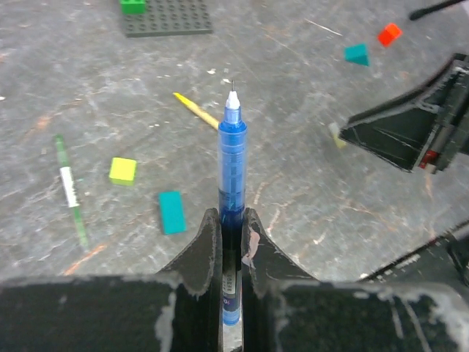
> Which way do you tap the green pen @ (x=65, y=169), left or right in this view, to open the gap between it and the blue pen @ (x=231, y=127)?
left
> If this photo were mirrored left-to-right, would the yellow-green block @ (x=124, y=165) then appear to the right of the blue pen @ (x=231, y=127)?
yes
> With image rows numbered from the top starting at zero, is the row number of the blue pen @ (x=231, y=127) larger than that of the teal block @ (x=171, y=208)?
no
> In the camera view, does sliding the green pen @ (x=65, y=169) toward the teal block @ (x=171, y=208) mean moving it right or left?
right
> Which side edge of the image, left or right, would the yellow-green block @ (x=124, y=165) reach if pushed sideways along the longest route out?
right
